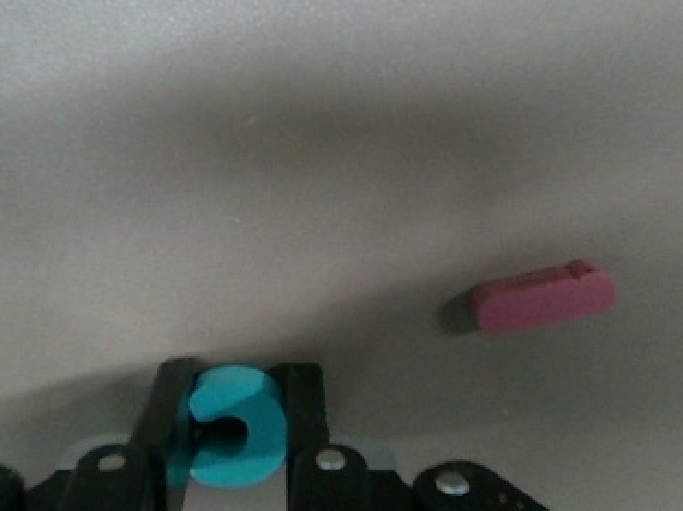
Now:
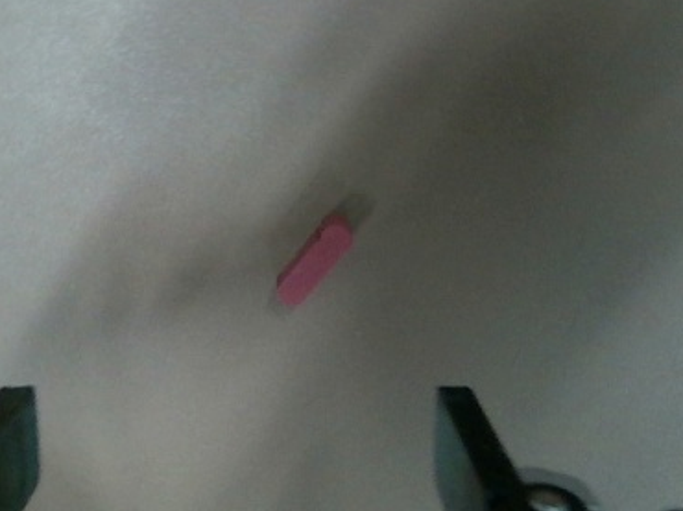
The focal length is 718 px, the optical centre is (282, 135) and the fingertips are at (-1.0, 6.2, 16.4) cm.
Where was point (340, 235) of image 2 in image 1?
[607, 288]
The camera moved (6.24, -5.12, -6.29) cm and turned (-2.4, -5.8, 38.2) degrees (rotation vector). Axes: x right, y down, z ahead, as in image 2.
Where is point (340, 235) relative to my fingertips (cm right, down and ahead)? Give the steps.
Same point in image 1: (607, 288)
Lens distortion: small
Corrected for the turn = (607, 288) rotated by (2.4, 5.8, -38.2) degrees = (711, -3)
Parallax in x = 711 - 340 = 371 px
Pixels from centre = 711 - 282 = 429 px
Depth = (focal length * move right - pixels from centre * move ahead) / parallax = (718 * 6.24 - 429 * (-6.29)) / 371 = (4480.32 - (-2698.41)) / 371 = 7178.73 / 371 = 19.3 cm
Right of the camera = (x - centre x) * depth / focal length = (340 - 282) * 19.3 / 718 = 1.6 cm
Down from the camera = (y - centre y) * depth / focal length = (235 - 135) * 19.3 / 718 = 2.7 cm
Offset = (right, down, depth) - fingertips = (1.6, 2.7, 19.3) - (-1.0, 6.2, 16.4) = (2.6, -3.5, 2.9) cm
If I closed now, would that point be between the fingertips? no
